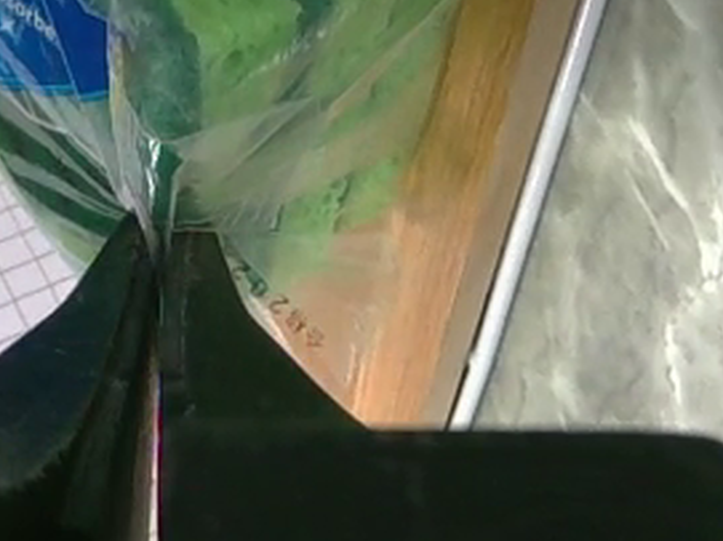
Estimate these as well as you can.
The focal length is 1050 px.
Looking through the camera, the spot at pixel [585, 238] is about 175 millimetres away.
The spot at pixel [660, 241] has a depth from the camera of 161 millimetres.
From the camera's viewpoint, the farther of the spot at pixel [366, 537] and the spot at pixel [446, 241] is the spot at pixel [446, 241].
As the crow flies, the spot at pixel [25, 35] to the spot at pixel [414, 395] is 123 millimetres.
